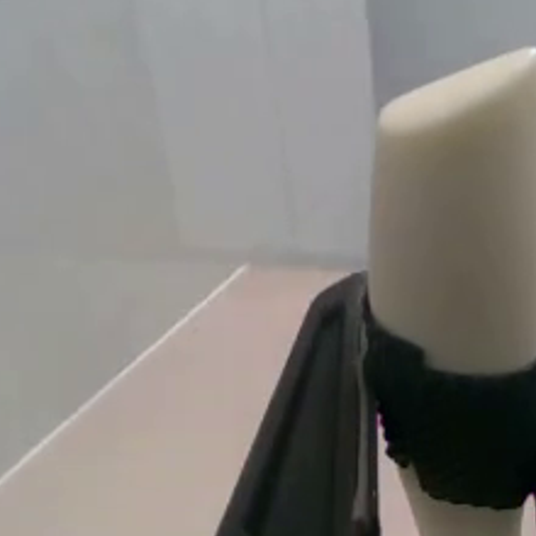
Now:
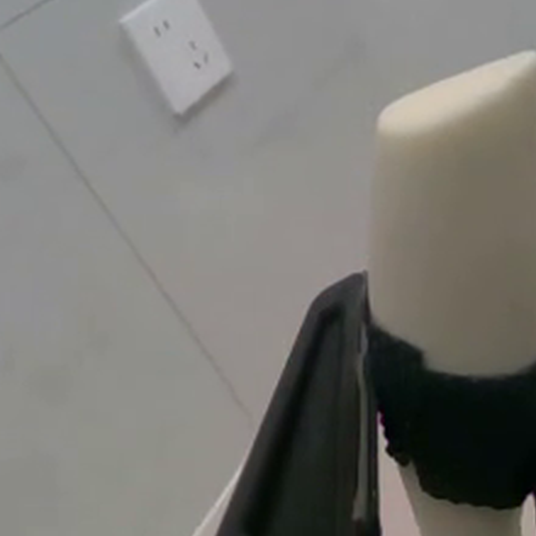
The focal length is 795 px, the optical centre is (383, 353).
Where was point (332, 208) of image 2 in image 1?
[44, 334]
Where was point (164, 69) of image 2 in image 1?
out of view
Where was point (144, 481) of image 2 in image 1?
out of view
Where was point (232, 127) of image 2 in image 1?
out of view
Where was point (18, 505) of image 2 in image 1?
out of view
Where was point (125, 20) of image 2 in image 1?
out of view
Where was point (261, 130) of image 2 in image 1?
out of view
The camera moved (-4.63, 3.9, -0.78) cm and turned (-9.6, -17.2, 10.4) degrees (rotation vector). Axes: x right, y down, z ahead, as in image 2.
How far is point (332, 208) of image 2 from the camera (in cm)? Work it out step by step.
In image 1: (44, 334)
Lens distortion: small
Without the rotation = (44, 334) rotated by (9.6, 17.2, -10.4) degrees = (288, 243)
Shift in x = 288 - 332 = -44 px
Pixels from centre = 288 - 383 = -95 px
Depth = (focal length · move right - pixels from centre · move ahead) / shift = (795 · (-4.63) - (-95) · (-0.78)) / (-44) = (-3680.85 - 74.1) / (-44) = -3754.95 / (-44) = 85.3 cm
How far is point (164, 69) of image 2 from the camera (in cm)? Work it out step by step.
In image 1: out of view, so can't triangulate
Depth ≈ 64.4 cm
